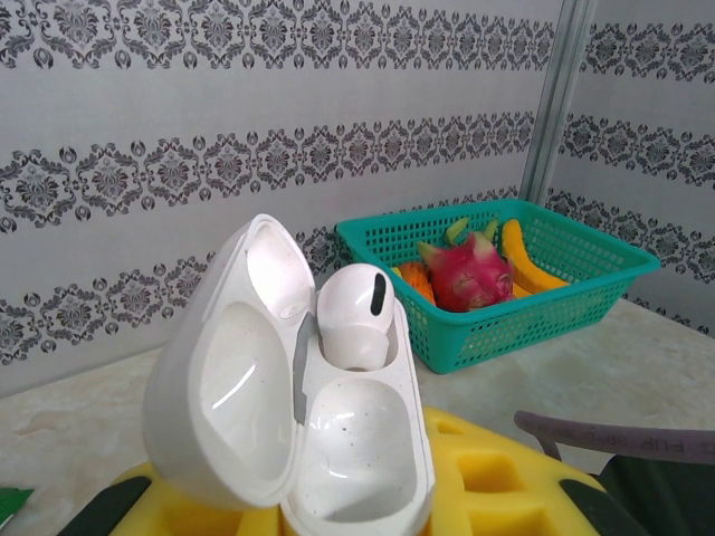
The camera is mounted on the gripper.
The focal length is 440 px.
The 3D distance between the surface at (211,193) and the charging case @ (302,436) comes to 46 centimetres.
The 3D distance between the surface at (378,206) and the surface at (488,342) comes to 26 centimetres.
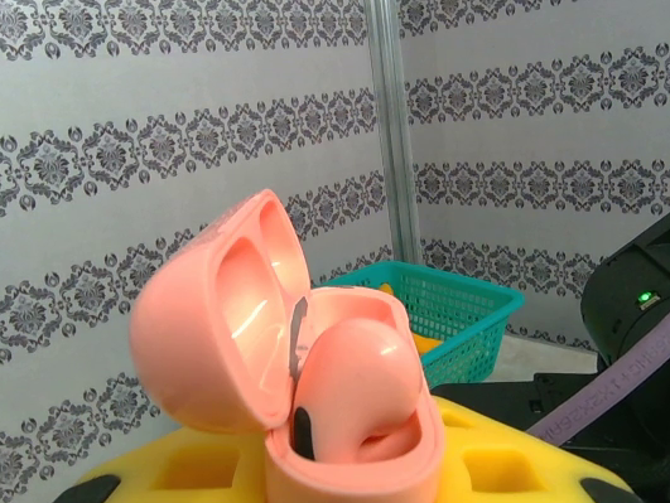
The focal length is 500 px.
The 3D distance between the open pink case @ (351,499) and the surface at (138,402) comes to 59 centimetres.
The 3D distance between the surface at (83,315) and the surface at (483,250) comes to 58 centimetres.
